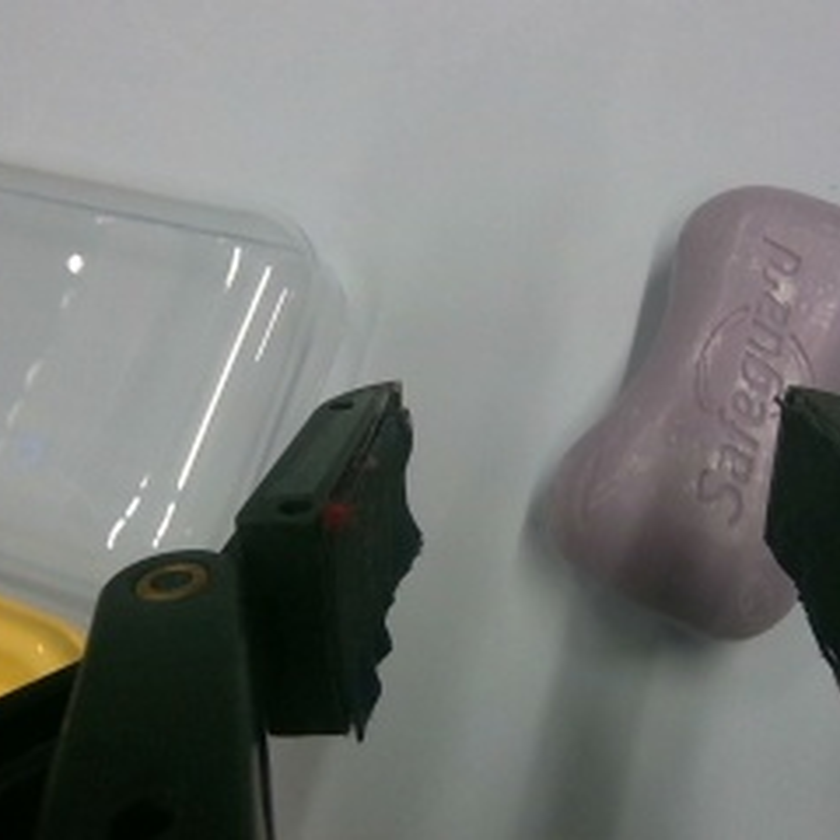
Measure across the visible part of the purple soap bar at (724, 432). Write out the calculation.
Real span: about 8.8 cm
Opposite edges: (644, 605), (831, 205)
Span in pixels = sqrt((831 - 644)^2 + (605 - 205)^2) = 442 px
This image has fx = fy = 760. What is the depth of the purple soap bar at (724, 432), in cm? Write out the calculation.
Depth = focal length * real span / span in pixels = 760 * 8.8 / 442 = 15.1 cm
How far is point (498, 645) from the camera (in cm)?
16.3
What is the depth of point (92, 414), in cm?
18.9
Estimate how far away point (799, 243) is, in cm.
14.9
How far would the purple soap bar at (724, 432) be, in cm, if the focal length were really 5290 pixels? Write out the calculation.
Depth = focal length * real span / span in pixels = 5290 * 8.8 / 442 = 105.3 cm
